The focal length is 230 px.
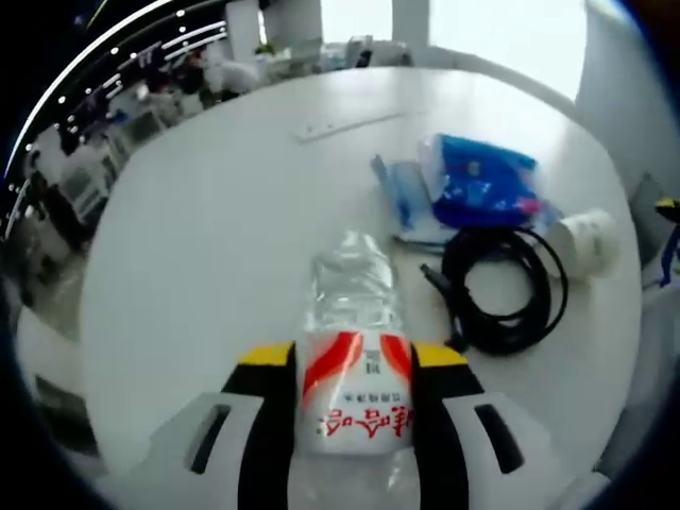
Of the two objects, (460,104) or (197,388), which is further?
(460,104)

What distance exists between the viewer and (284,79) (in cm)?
199.9

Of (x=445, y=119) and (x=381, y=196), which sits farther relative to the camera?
(x=445, y=119)

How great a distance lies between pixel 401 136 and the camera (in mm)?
309

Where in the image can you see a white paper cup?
[584,242]

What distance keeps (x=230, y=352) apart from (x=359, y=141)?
0.30 metres

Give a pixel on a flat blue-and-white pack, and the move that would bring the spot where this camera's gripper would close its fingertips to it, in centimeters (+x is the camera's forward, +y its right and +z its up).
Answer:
(404, 201), offset (6.7, 5.1, 9.4)

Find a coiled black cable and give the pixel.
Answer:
[505,287]

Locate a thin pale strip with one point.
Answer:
(345,125)

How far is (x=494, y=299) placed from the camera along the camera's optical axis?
148 mm

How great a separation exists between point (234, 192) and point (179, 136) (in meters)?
0.46

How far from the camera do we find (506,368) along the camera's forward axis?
0.12 m

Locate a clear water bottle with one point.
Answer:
[353,351]

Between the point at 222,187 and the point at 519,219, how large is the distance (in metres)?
0.35

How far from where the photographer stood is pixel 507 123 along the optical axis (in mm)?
399

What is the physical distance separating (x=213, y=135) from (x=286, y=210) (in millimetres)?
351

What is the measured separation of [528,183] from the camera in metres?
0.18

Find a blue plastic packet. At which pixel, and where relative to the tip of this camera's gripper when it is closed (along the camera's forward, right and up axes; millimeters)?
(474, 181), offset (65, 125, 118)

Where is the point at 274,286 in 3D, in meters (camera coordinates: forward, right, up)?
(0.167, -0.058, -0.027)

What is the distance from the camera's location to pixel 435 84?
0.59 metres

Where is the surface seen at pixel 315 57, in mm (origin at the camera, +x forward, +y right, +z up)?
(1793, -377, 2126)

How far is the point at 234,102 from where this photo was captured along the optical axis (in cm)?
54.7

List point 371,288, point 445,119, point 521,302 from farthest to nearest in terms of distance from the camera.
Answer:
point 445,119 → point 521,302 → point 371,288
